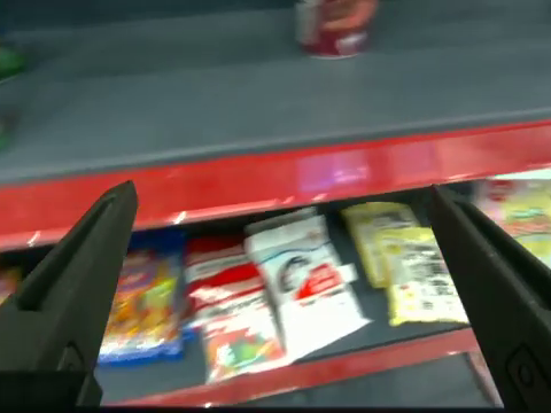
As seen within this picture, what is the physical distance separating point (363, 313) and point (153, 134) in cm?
48.8

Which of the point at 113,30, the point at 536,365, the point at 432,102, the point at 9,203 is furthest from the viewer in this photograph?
the point at 113,30

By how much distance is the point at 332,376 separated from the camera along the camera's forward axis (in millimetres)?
600

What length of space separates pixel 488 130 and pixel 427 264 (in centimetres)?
43.4

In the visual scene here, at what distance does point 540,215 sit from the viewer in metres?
0.602

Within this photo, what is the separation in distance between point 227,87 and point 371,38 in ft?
0.601

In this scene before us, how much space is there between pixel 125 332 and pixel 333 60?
1.568 ft

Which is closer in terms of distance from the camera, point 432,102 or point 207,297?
point 432,102

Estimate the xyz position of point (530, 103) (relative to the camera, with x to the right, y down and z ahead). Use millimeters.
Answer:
(202, -81, 308)

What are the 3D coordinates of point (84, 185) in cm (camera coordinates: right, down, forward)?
(-12.7, -1.4, 24.3)

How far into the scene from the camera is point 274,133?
0.277 metres

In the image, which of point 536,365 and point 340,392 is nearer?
point 536,365

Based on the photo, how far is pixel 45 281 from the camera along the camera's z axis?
0.269ft

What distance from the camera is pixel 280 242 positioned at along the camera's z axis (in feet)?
2.176

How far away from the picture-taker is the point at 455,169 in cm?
29.3

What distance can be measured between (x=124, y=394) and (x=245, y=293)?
22.6 cm

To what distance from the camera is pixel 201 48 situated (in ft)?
1.298

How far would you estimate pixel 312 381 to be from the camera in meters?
0.592

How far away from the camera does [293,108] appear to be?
306 mm

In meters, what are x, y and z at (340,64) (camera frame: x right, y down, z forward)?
(0.062, -0.136, 0.365)

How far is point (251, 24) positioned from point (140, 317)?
45.0 centimetres

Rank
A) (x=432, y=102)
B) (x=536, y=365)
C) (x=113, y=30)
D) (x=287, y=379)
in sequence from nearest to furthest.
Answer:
(x=536, y=365), (x=432, y=102), (x=113, y=30), (x=287, y=379)

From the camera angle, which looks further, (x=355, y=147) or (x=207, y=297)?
(x=207, y=297)
